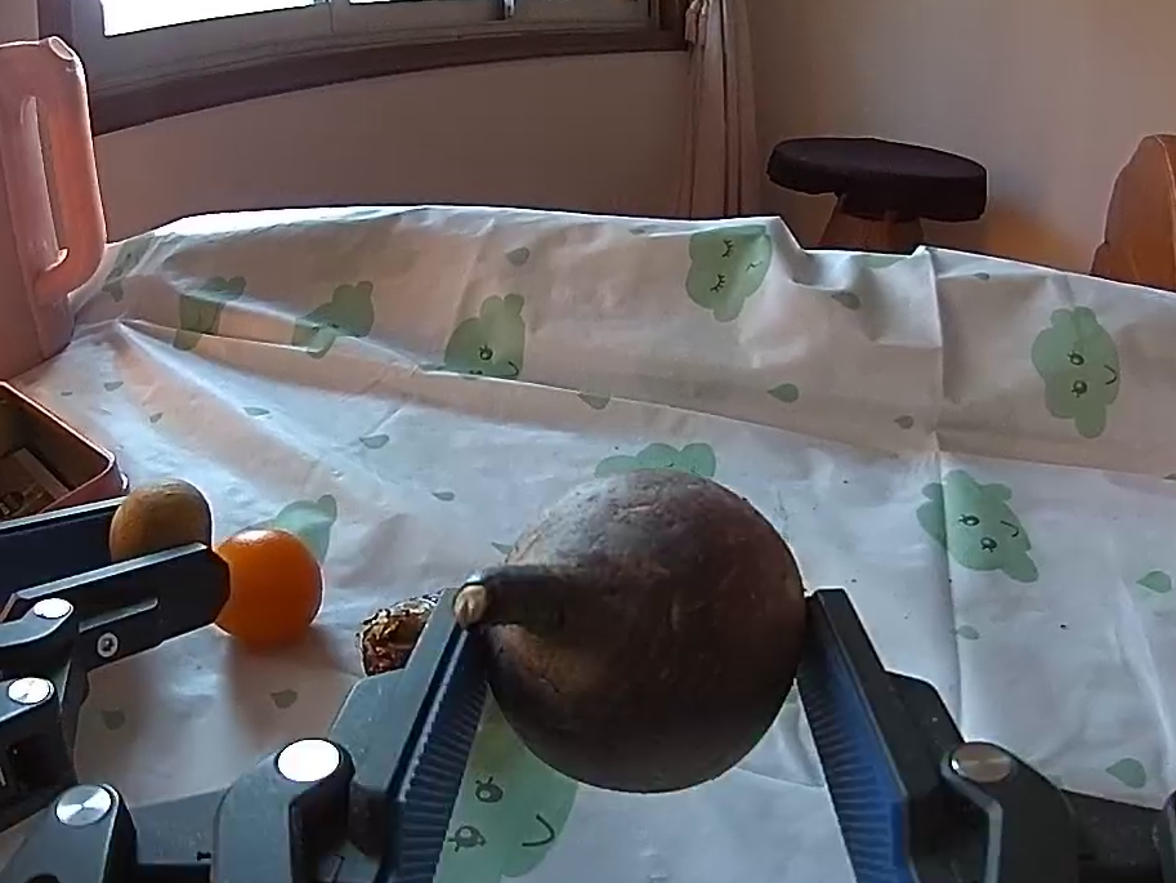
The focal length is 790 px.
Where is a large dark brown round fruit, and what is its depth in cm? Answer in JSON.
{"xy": [645, 623], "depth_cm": 9.5}
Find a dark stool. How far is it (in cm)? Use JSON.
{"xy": [889, 187], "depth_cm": 182.6}
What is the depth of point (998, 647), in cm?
21.5
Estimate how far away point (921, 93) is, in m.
2.146
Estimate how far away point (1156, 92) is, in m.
1.751
